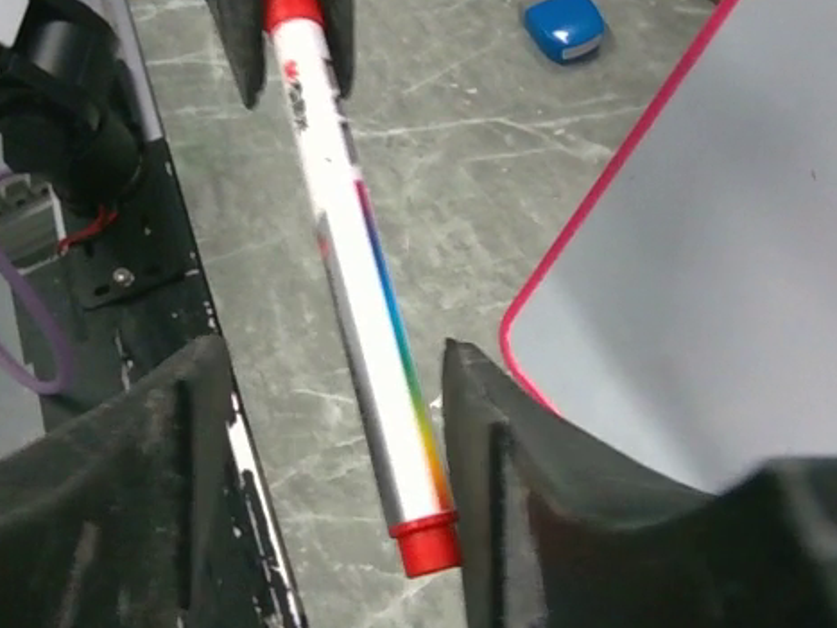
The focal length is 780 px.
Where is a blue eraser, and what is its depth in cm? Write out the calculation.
Location: (567, 22)
Edge pixels: (533, 40), (601, 13)
Size in the image = sqrt((601 - 533)**2 + (40 - 13)**2) = 73 px
True size ~ 4.8 cm
Distance from the camera = focal length * true size / size in the image = 780 * 4.8 / 73 = 51.3 cm
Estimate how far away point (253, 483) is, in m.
0.44
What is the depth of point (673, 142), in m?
0.32
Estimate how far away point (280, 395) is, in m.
0.46
